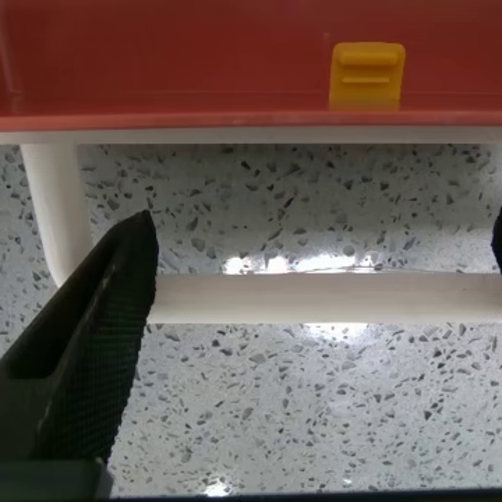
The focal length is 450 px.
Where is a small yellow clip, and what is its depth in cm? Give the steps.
Location: (366, 62)
Opposite edges: (330, 73), (401, 77)
Size in pixels = sqrt((401 - 330)^2 + (77 - 73)^2) = 71 px
Physical size ≈ 1.5 cm
Distance = focal length * physical size / size in pixels = 450 * 1.5 / 71 = 9.5 cm
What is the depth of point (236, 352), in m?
0.16
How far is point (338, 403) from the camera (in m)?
0.17
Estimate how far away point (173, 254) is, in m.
0.15
